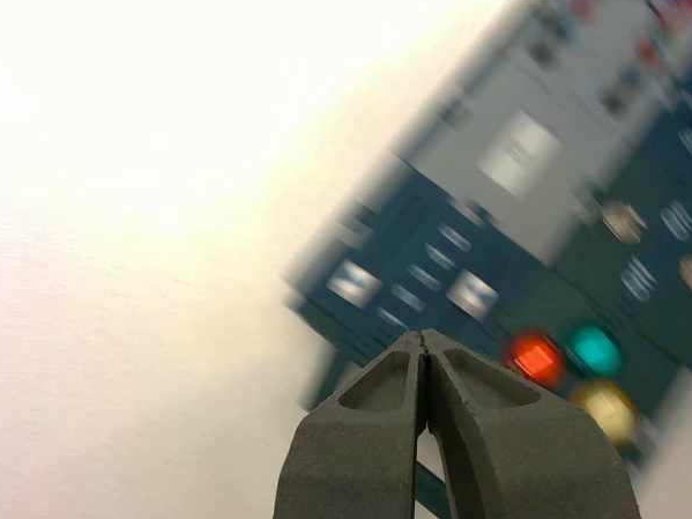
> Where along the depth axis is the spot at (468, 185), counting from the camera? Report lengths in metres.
0.303
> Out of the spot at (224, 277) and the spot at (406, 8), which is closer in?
spot at (224, 277)
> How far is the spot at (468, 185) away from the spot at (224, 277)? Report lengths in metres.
0.156
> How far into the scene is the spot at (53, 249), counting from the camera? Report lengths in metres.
0.310
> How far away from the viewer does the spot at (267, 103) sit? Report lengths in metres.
0.337
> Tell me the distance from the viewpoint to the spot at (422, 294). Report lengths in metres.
0.287
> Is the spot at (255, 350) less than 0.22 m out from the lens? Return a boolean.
False
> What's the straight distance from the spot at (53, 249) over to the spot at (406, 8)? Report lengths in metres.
0.277
